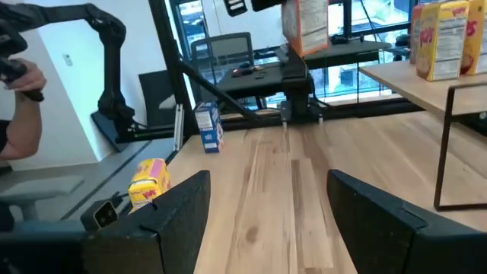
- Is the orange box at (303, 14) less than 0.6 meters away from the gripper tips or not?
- Yes
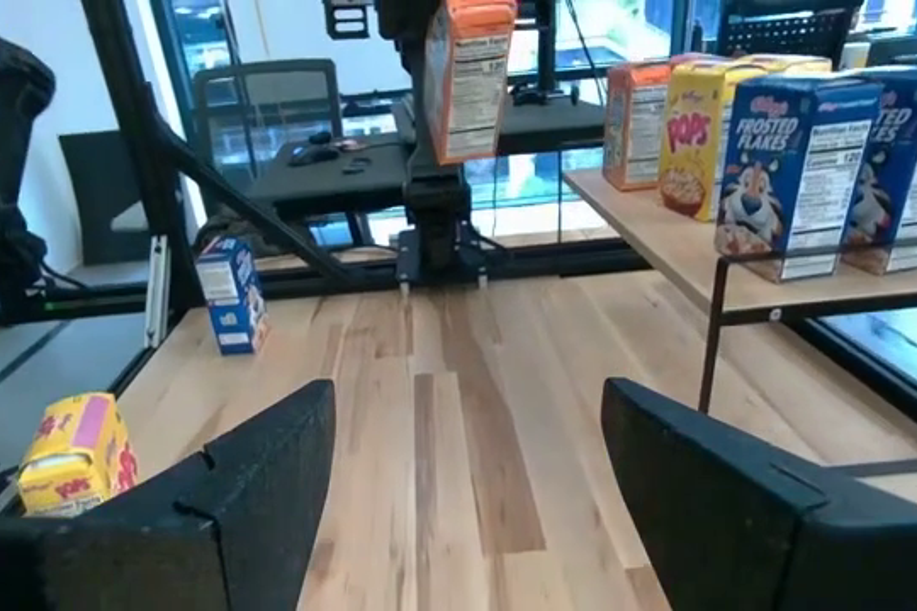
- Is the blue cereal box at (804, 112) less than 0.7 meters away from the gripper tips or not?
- Yes
